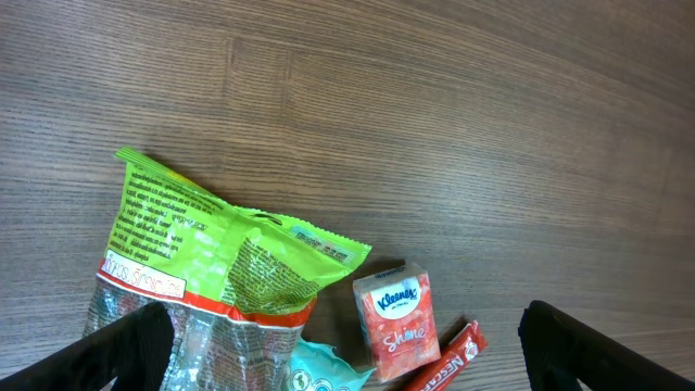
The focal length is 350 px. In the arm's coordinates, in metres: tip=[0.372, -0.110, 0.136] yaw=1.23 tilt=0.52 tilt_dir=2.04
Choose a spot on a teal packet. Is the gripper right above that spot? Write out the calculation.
Teal packet: at (319, 373)
Where the gripper would land: (274, 239)
Offset right in the image ≈ 0.032 m
Offset up in the image ≈ -0.095 m
Image right, in the arm's axes = (cos(yaw), sin(yaw)) = (cos(1.23), sin(1.23)) = (0.334, 0.942)
Image up, in the arm's axes = (-sin(yaw), cos(yaw)) = (-0.942, 0.334)
Move = offset right × image right + offset up × image up = 0.032 × (0.334, 0.942) + (-0.095) × (-0.942, 0.334) = (0.100, -0.002) m
Target = tip + move = (0.372, -0.110) + (0.100, -0.002) = (0.472, -0.112) m
Distance to move = √(0.100² + (-0.002)²) = 0.100 m
Lined up (within 0.02 m)? 0.100 ≥ 0.02, so no
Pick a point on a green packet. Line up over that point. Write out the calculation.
Green packet: at (235, 261)
Where the gripper would land: (274, 239)
Offset right in the image ≈ -0.021 m
Offset up in the image ≈ -0.010 m
Image right, in the arm's axes = (cos(yaw), sin(yaw)) = (cos(1.23), sin(1.23)) = (0.334, 0.942)
Image up, in the arm's axes = (-sin(yaw), cos(yaw)) = (-0.942, 0.334)
Move = offset right × image right + offset up × image up = -0.021 × (0.334, 0.942) + (-0.010) × (-0.942, 0.334) = (0.002, -0.023) m
Target = tip + move = (0.372, -0.110) + (0.002, -0.023) = (0.374, -0.133) m
Distance to move = √(0.002² + (-0.023)²) = 0.023 m
Lined up before moving (within 0.02 m)? 0.023 ≥ 0.02, so no
